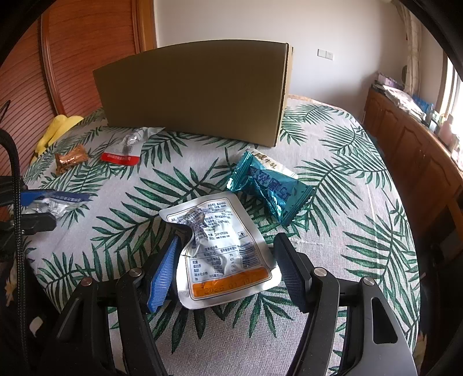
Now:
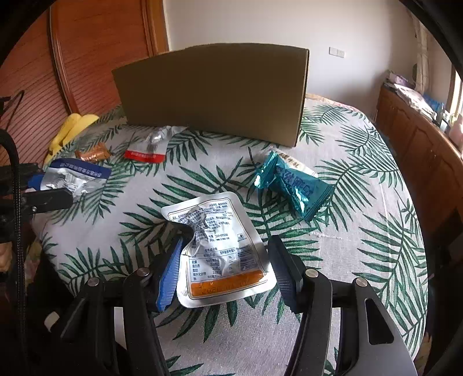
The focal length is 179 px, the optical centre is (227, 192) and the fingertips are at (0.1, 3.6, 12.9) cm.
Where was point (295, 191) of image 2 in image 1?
[271, 194]
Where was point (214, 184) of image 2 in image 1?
[186, 187]
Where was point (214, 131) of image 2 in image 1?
[191, 132]
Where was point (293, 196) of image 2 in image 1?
[268, 199]
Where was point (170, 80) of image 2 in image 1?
[148, 79]
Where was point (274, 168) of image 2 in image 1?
[248, 169]
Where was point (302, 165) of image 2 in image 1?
[280, 165]
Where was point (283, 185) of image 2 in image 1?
[257, 187]
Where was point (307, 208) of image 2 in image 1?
[284, 212]
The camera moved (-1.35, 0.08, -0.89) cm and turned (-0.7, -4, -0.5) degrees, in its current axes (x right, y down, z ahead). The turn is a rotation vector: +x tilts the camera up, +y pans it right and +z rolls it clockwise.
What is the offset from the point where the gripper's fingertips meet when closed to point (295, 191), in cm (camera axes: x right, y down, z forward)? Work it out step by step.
Same point in image 1: (271, 194)
Lens distortion: too large to triangulate
Estimated depth ≈ 14.0 cm
Right of the camera ≈ 5.7 cm
Down from the camera ≈ 0.0 cm
From the fingertips = (right, down, depth) − fingertips = (5.7, 0.0, 14.0) − (0.1, 3.6, 12.9) = (5.6, -3.6, 1.1) cm
Between the fingers? no
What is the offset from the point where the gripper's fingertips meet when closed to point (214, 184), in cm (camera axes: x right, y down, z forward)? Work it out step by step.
Same point in image 1: (186, 187)
Lens distortion: small
Corrected for the turn = (186, 187) rotated by (0.7, 4, 0.5) degrees = (199, 185)
Disparity in x = 199 − 214 = -15 px
Pixels from centre = 199 − 227 = -28 px
Depth = (focal length × move right − pixels from centre × move ahead) ÷ disparity = (179 × (-1.35) − (-28) × (-0.89)) ÷ (-15) = (-241.65 − 24.92) ÷ (-15) = -266.57 ÷ (-15) = 17.8 cm
Right of the camera = (x − centre x) × depth ÷ focal length = (214 − 227) × 17.8 ÷ 179 = -1.3 cm
Down from the camera = (y − centre y) × depth ÷ focal length = (184 − 192) × 17.8 ÷ 179 = -0.8 cm
From the fingertips = (right, down, depth) − fingertips = (-1.3, -0.8, 17.8) − (0.1, 3.6, 12.9) = (-1.4, -4.4, 4.9) cm
Between the fingers? no
